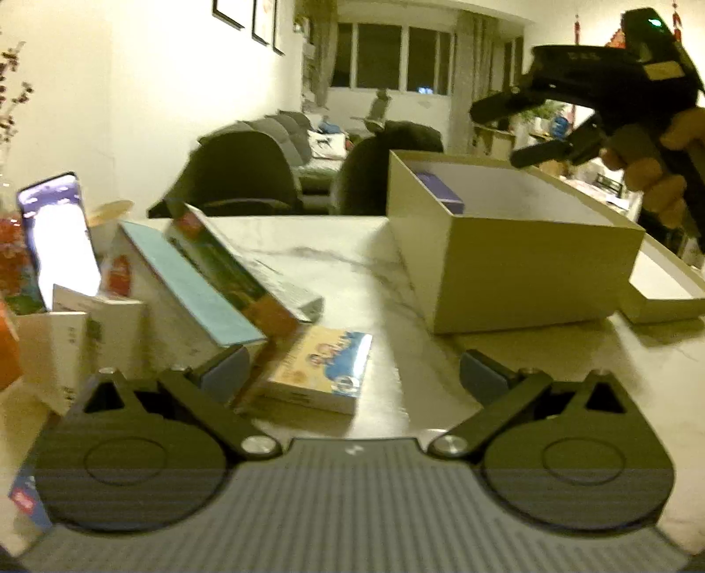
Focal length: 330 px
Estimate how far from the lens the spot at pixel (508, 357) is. ~0.253 m
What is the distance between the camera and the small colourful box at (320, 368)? ~0.212 m
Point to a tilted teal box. (194, 287)
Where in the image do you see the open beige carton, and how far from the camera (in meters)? (520, 273), 0.252 m
